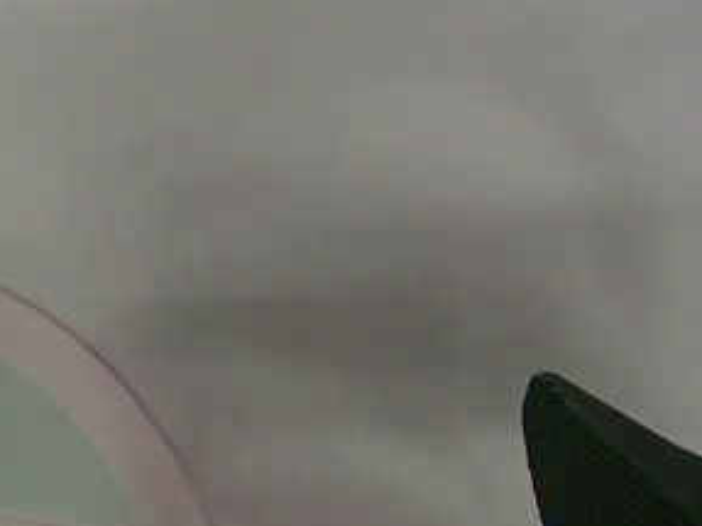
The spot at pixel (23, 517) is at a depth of 0.201 metres.
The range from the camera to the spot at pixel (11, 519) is 0.201 metres.
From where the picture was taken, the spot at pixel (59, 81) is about 0.179 metres away.
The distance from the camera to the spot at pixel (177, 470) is 0.196 metres.
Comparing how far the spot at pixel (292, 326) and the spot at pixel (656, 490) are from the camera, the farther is the spot at pixel (292, 326).
